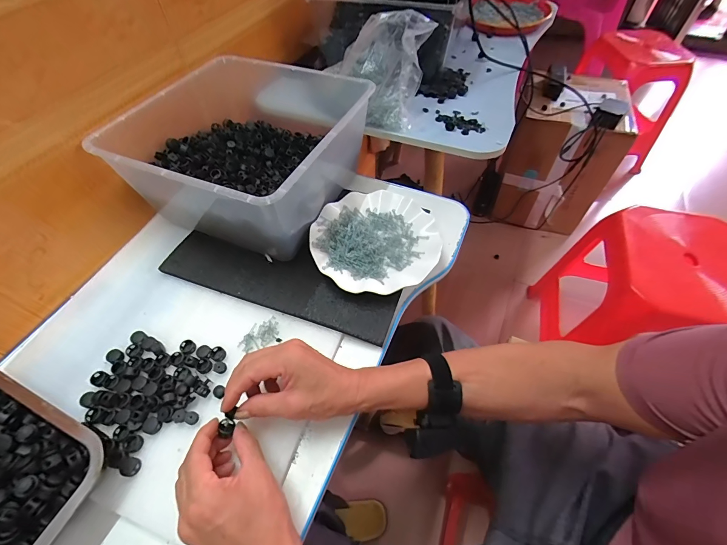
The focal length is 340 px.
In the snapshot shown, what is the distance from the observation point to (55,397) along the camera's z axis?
1.268 feet

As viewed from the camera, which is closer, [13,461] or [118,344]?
[13,461]

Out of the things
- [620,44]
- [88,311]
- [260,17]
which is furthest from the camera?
[620,44]

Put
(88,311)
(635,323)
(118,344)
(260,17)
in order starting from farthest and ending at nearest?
(260,17), (635,323), (88,311), (118,344)

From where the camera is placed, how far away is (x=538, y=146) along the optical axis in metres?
1.129

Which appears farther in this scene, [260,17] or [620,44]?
[620,44]

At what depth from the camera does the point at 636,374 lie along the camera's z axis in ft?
0.979

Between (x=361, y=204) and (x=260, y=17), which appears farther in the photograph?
(x=260, y=17)

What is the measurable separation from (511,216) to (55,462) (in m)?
1.358

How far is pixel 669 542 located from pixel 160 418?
19.21 inches

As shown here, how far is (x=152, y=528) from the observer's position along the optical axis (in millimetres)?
328

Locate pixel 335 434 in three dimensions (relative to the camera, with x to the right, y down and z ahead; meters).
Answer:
(-0.031, 0.180, 0.377)

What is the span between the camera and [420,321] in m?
0.652

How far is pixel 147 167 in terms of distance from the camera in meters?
0.403

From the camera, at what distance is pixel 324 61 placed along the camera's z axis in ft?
2.407

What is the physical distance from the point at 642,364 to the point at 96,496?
0.532 metres

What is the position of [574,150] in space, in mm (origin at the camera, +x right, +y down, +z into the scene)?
(635, -367, 1021)

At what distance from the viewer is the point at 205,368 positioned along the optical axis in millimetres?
406

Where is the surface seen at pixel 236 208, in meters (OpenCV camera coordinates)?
(-0.151, -0.076, 0.403)

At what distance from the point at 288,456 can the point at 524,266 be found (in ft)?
3.915

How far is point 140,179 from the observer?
0.443 meters

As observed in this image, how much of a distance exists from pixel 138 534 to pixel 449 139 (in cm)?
64.9

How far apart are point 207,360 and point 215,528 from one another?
187 millimetres
